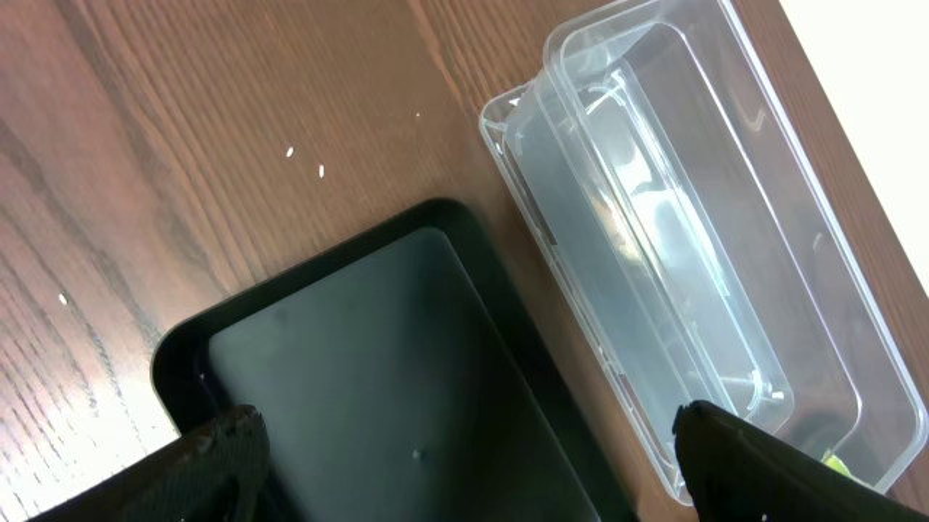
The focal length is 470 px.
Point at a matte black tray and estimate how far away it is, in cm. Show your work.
Location: (379, 348)
Endpoints: (263, 498), (543, 348)
Apparent size = √((543 − 263)² + (498 − 348)²) = 318 px
Physical size ≈ 18.9 cm
Depth = focal length × physical size / apparent size = 470 × 18.9 / 318 = 27.9 cm
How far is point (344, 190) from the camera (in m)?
0.300
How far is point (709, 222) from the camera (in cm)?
36.1
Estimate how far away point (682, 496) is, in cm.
34.7
